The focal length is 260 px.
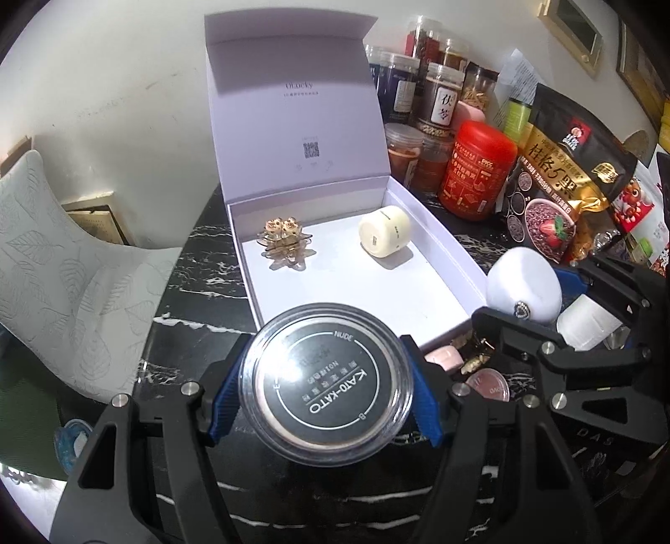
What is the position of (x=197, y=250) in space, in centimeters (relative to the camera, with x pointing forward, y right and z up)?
(30.2, -16.7, 2.4)

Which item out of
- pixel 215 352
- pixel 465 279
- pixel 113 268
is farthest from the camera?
pixel 113 268

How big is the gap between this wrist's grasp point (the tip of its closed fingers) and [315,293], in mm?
139

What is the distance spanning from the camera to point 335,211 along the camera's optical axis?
1.128 ft

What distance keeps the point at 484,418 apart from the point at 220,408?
82 mm

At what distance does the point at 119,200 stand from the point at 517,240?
38.22 inches

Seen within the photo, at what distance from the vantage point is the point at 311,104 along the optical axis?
272 millimetres

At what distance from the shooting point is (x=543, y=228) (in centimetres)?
27.3

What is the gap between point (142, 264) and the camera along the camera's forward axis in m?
0.619

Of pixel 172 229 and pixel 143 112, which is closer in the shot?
pixel 143 112

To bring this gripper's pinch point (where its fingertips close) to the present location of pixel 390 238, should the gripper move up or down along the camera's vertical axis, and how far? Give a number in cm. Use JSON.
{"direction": "up", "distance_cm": 6.7}

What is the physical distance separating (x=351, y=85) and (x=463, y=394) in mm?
357

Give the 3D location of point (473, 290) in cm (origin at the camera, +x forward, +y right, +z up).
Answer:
(24.7, 15.9, -2.4)

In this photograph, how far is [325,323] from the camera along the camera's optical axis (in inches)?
3.88

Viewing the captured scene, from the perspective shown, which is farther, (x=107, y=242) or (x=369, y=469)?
(x=107, y=242)

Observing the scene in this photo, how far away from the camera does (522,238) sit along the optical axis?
317 mm

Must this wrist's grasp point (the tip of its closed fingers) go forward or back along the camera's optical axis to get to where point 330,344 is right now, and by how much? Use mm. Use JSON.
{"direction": "back", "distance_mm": 37}

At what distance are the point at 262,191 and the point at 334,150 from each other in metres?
0.103

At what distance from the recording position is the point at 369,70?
11.17 inches

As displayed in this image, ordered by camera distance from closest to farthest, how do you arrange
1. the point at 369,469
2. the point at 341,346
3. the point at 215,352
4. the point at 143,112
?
the point at 341,346
the point at 369,469
the point at 215,352
the point at 143,112

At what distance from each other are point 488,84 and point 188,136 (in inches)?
24.52

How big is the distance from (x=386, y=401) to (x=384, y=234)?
0.699ft

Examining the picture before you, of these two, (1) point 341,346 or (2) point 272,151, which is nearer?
(1) point 341,346

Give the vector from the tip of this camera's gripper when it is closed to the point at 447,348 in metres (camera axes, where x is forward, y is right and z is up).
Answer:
(0.056, 0.099, -0.031)

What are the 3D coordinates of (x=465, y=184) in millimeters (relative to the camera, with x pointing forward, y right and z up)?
(340, 212, 129)

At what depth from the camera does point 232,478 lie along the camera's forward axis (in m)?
0.147

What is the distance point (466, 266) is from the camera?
252 millimetres
